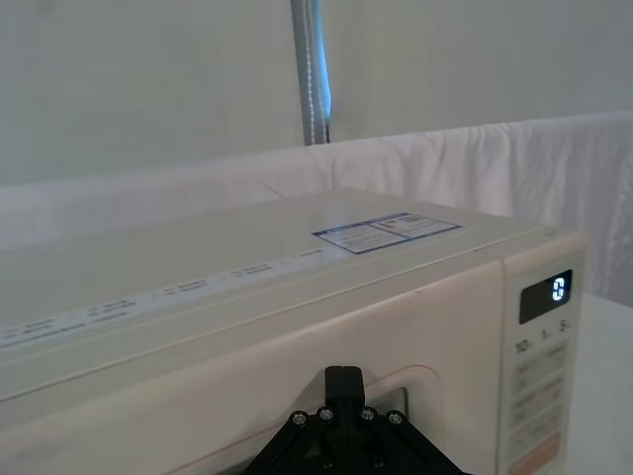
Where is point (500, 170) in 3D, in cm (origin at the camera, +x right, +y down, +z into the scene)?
(32.8, -12.2, 70.5)

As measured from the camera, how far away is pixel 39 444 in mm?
123

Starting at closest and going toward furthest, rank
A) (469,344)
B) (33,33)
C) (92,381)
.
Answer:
(92,381)
(469,344)
(33,33)

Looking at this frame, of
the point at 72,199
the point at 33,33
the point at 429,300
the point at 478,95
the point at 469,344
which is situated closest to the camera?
the point at 429,300

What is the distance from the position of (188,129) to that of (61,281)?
1.682 ft

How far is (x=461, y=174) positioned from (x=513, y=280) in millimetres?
476

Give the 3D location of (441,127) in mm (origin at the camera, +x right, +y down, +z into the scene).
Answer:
(292, -266, 936)

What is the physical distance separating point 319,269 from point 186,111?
580 mm

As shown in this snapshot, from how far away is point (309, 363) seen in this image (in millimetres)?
168

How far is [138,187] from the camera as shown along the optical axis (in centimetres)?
45.0

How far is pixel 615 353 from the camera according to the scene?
20.88 inches

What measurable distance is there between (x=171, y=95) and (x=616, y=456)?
2.552 ft

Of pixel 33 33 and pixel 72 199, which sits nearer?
pixel 72 199

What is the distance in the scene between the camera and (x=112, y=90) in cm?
64.5

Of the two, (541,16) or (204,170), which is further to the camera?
(541,16)

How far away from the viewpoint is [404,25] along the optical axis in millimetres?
832

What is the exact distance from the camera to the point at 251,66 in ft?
2.382

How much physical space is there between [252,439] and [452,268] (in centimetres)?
13.3

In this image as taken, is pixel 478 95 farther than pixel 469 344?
Yes

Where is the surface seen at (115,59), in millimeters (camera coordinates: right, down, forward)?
(-335, -292, 636)

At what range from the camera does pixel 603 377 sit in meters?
0.486

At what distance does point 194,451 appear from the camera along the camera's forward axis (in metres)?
0.150

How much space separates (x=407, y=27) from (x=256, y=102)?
0.378m
